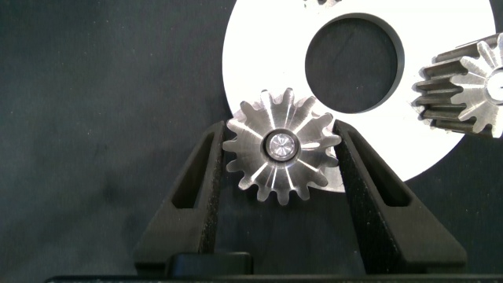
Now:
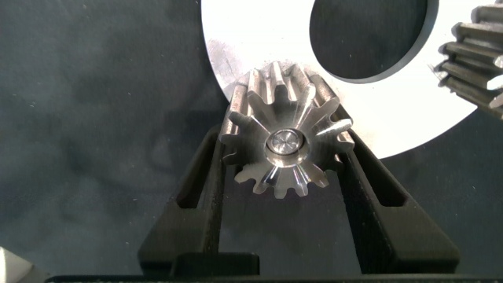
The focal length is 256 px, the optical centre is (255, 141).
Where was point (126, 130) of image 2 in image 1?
[157, 155]
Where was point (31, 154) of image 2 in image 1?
[73, 177]
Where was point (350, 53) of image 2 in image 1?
[342, 92]
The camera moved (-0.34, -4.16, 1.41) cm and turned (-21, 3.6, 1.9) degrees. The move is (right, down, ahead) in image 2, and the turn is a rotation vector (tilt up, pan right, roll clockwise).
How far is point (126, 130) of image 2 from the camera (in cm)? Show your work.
Match in image 1: (157, 155)
Lens distortion: small
Corrected for the turn = (157, 155) rotated by (21, -3.6, -1.9) degrees = (132, 61)
Shift in y = 61 - 130 = -69 px
Pixels from centre = 61 - 141 = -80 px
Depth = (focal length * move down - pixels from centre * move ahead) / shift = (256 * (-4.16) - (-80) * 1.41) / (-69) = (-1064.96 - (-112.8)) / (-69) = -952.16 / (-69) = 13.8 cm
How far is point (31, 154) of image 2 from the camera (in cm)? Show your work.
Match in image 1: (73, 177)
Lens distortion: small
Corrected for the turn = (73, 177) rotated by (21, -3.6, -1.9) degrees = (45, 88)
Shift in y = 88 - 154 = -66 px
Pixels from centre = 88 - 141 = -53 px
Depth = (focal length * move down - pixels from centre * move ahead) / shift = (256 * (-4.16) - (-53) * 1.41) / (-66) = (-1064.96 - (-74.73)) / (-66) = -990.23 / (-66) = 15.0 cm
